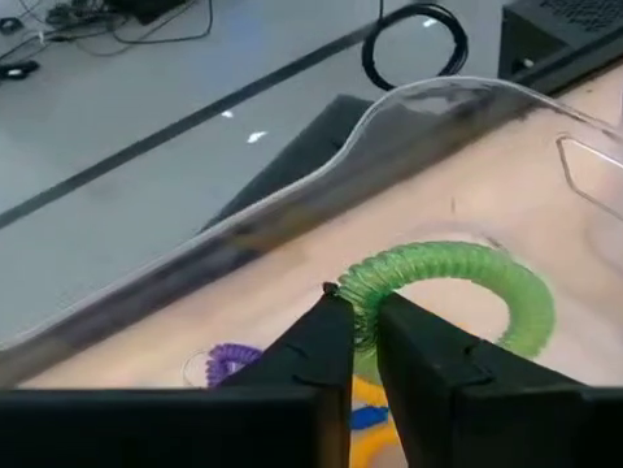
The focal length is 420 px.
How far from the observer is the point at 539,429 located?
0.033 metres

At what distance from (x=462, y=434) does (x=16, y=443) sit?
44 mm

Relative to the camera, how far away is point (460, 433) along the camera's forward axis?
0.143 feet

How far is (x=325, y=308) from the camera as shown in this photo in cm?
9.2

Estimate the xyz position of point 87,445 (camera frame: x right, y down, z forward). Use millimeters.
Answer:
(-21, 20, 39)

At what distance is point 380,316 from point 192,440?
59 mm

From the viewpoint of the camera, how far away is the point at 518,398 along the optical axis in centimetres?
3.4

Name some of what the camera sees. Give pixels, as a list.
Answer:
- green elastic ring (460, 281)
- purple ring (230, 358)

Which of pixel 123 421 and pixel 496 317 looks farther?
pixel 496 317

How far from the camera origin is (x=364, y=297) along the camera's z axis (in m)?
0.111

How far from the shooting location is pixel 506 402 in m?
0.035

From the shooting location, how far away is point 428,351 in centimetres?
6.7

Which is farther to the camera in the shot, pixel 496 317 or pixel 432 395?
pixel 496 317

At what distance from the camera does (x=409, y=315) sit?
0.276 feet

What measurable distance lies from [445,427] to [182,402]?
0.030 metres

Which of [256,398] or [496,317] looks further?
[496,317]

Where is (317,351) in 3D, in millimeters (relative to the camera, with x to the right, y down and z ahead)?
(1, 20, 71)
